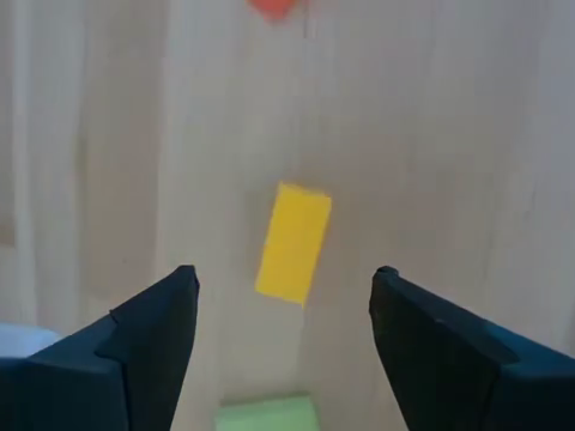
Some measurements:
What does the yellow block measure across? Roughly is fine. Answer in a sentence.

I'd say 3 cm.

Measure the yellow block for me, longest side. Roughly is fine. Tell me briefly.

6 cm.

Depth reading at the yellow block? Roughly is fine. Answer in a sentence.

It's roughly 21 cm from the lens.

